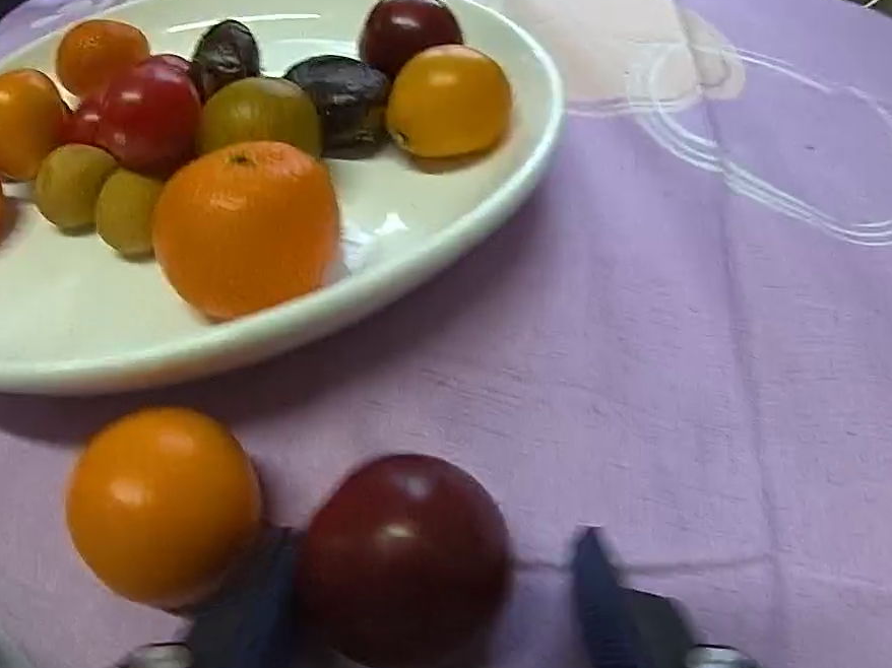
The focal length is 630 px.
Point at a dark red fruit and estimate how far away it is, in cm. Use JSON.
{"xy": [405, 566], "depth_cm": 9.3}
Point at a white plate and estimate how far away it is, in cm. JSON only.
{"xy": [33, 341], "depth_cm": 14.6}
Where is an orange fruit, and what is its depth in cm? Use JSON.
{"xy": [162, 501], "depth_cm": 9.9}
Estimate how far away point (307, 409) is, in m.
0.14
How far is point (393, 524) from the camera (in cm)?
9.5
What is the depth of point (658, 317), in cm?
16.4
